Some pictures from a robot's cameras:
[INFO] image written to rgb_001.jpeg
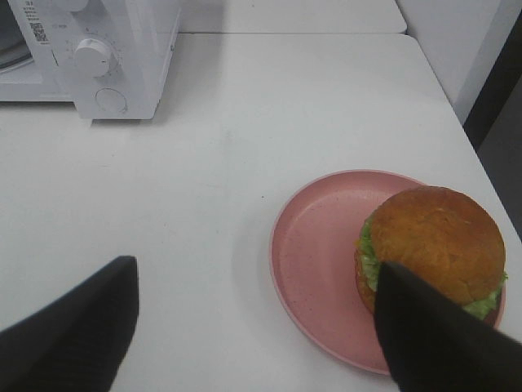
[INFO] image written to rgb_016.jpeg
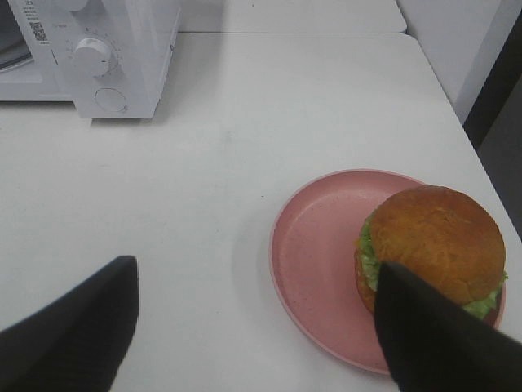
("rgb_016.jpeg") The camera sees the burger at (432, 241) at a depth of 0.301 m.
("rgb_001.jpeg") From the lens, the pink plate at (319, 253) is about 0.397 m away.
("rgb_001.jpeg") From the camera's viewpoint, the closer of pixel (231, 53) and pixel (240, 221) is pixel (240, 221).
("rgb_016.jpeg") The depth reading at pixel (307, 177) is 0.469 m.
